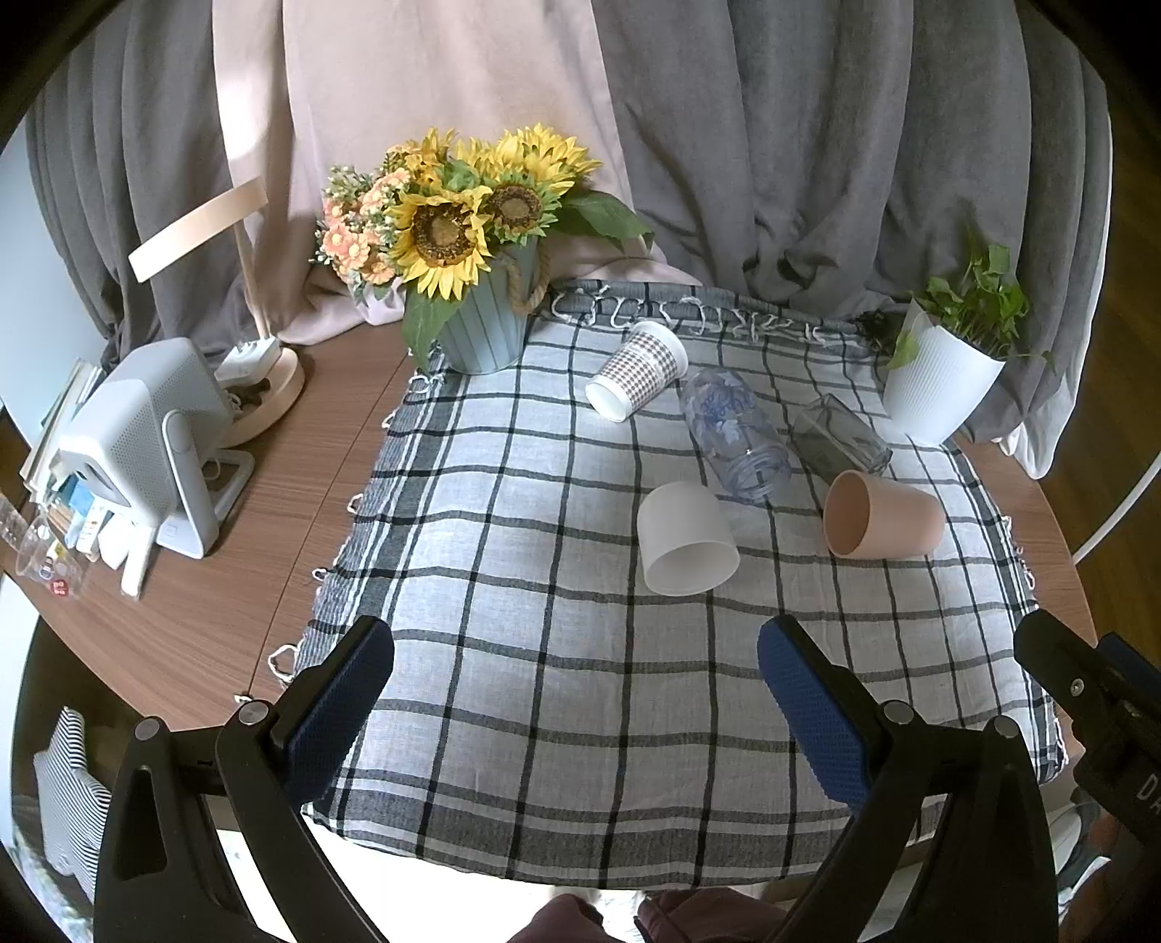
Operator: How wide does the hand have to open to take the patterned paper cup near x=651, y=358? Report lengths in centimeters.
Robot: 5.7 cm
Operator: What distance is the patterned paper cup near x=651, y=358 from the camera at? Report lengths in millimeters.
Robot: 417 mm
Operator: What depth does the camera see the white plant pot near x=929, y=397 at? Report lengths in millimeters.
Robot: 389 mm
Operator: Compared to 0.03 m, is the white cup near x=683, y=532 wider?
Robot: yes
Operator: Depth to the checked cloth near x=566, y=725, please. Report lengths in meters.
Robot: 0.266 m
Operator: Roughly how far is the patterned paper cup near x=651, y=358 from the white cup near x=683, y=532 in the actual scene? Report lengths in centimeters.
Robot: 20.4 cm
